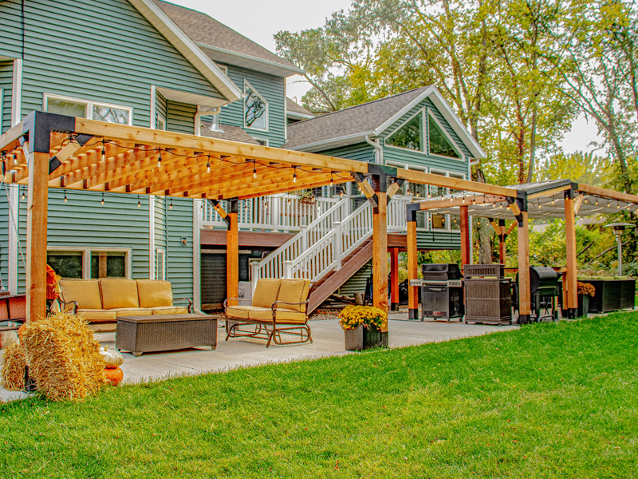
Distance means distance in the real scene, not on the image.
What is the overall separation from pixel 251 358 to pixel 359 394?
2484 millimetres

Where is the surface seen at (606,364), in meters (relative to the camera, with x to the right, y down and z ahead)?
(3.33, 1.45, 6.54)

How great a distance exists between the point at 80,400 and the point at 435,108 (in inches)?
646

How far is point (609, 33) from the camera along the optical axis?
23.8m

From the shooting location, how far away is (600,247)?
26.1 metres

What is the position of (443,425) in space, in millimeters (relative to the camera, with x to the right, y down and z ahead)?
(923, 1377, 4168)

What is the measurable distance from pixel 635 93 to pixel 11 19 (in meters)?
25.1

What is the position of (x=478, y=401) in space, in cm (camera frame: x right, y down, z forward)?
(137, 139, 486)

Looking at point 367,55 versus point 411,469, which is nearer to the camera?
point 411,469

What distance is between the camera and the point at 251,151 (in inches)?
276

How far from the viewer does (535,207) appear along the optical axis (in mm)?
13719

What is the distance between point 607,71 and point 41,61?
960 inches

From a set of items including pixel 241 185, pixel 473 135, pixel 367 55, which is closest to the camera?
pixel 241 185

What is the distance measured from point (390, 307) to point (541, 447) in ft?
38.8

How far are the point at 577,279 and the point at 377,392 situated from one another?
9418 mm

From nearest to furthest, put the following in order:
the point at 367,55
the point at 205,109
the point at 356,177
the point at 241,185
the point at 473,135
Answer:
the point at 356,177 → the point at 241,185 → the point at 205,109 → the point at 473,135 → the point at 367,55

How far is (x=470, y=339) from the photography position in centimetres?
876

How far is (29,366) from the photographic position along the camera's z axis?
5199 millimetres

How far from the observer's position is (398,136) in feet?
57.1

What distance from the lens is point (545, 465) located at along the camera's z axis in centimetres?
340

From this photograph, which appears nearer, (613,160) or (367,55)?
(613,160)

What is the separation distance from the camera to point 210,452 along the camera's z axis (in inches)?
144
